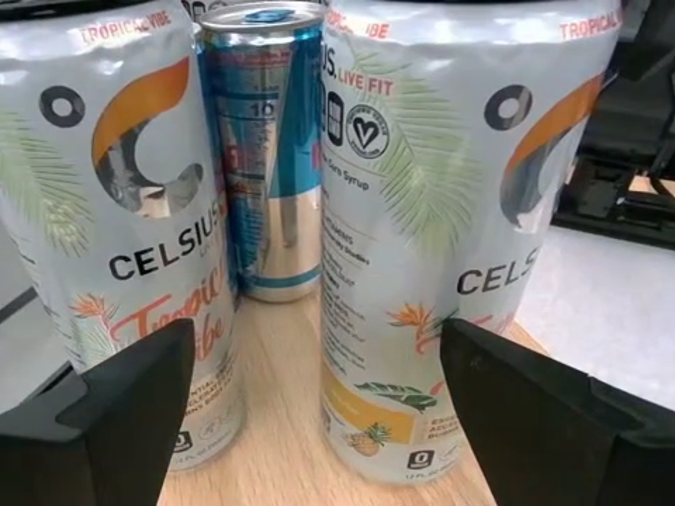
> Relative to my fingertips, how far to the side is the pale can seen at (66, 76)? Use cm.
4.8 to the left
